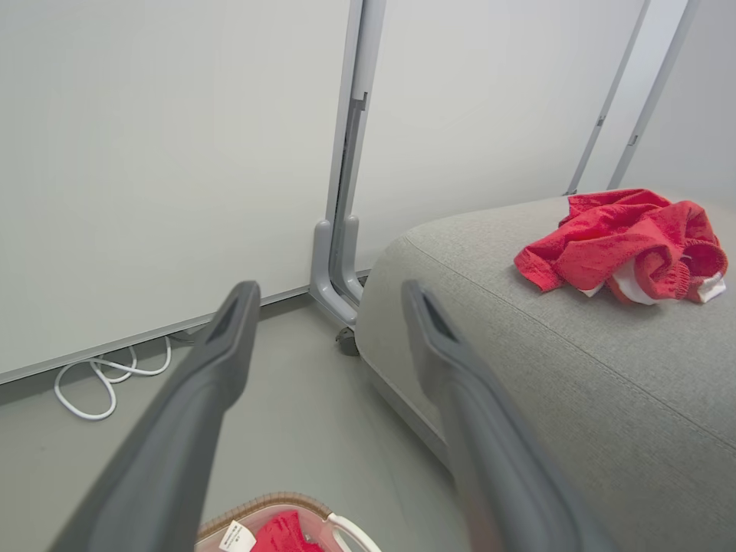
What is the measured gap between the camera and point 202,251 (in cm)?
64.3

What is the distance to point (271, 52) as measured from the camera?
559 millimetres

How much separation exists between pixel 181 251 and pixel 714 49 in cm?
151.2

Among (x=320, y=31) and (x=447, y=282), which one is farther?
(x=320, y=31)

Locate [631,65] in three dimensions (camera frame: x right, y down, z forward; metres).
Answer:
(0.858, -0.686, 1.214)

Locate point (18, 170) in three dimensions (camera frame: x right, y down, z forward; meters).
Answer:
(-0.441, -0.133, 0.424)

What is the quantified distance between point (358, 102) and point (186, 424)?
2.423ft

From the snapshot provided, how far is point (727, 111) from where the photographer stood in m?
1.07

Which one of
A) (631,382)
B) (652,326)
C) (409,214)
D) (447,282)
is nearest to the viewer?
(631,382)

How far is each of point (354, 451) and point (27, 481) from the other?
0.47 m

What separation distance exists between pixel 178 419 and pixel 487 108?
104.3cm

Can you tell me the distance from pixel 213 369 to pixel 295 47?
25.27 inches

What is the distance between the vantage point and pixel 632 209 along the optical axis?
0.45 m

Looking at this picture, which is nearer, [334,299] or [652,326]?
[652,326]

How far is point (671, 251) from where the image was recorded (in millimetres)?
361

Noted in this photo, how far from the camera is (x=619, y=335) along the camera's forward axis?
0.38 metres

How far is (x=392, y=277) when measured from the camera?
553 mm

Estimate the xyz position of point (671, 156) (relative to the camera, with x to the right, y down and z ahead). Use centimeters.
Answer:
(96.6, -38.0, 120.7)

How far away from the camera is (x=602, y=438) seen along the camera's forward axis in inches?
13.91

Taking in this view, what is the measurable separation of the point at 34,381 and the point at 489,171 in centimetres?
116.2

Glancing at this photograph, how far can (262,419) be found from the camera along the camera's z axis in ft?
2.07

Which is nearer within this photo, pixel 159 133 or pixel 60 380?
pixel 159 133

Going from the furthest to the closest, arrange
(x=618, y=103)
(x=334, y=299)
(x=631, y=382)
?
(x=618, y=103)
(x=334, y=299)
(x=631, y=382)
